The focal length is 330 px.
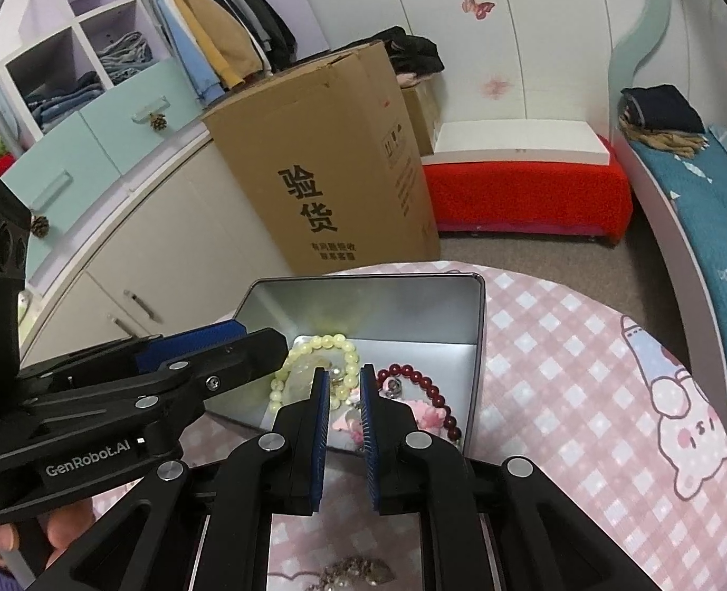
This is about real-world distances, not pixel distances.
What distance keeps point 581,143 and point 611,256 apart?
443 millimetres

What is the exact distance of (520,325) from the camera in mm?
201

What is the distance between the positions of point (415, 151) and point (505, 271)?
836mm

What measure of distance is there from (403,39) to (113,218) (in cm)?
98.6

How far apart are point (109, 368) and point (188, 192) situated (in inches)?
30.83

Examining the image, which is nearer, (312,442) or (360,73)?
(312,442)

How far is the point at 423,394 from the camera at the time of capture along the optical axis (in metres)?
0.19

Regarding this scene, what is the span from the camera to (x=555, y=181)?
914 millimetres

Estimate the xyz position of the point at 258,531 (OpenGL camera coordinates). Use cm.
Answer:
(-2.0, -4.6, -4.9)

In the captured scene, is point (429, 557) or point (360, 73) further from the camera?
point (360, 73)

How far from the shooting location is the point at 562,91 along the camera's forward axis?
0.93 metres

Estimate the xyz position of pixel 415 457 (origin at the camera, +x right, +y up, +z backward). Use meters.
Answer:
(0.013, -0.038, -0.071)

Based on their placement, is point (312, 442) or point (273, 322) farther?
point (273, 322)

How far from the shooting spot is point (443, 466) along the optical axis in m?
0.07

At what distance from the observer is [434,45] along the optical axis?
90.3 cm

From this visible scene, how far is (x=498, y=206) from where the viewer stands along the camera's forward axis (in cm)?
108.0

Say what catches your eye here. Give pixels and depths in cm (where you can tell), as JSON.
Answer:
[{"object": "tall cardboard box", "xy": [336, 161], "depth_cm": 73.4}, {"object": "small silvery pearl-studded chain", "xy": [354, 573]}]

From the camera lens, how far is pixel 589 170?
32.79 inches
